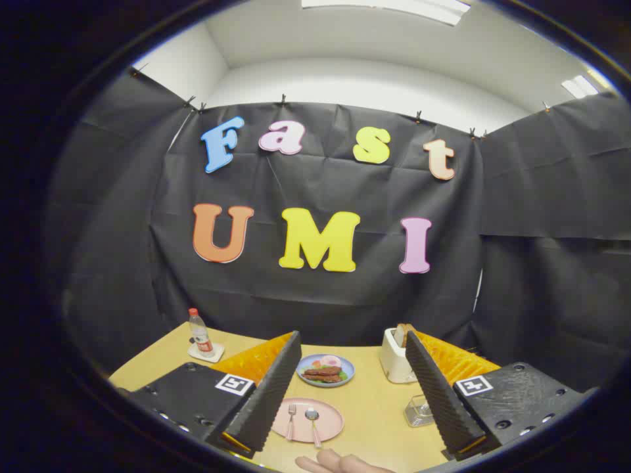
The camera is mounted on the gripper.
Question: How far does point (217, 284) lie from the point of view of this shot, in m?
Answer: 0.923 metres

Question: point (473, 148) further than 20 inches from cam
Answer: yes

